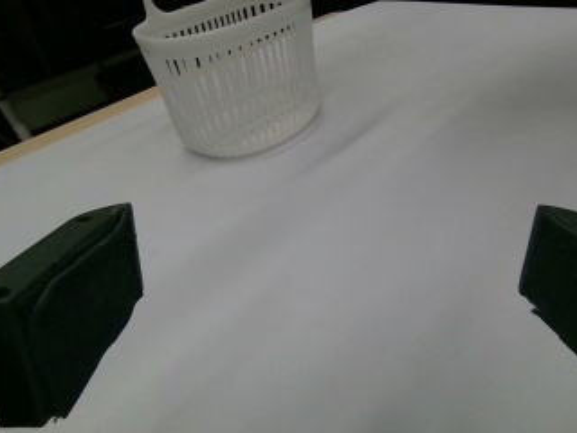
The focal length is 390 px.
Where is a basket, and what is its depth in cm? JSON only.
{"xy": [228, 49], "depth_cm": 24.9}
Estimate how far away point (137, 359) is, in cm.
17.8
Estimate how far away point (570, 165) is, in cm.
24.7
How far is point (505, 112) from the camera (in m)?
0.308
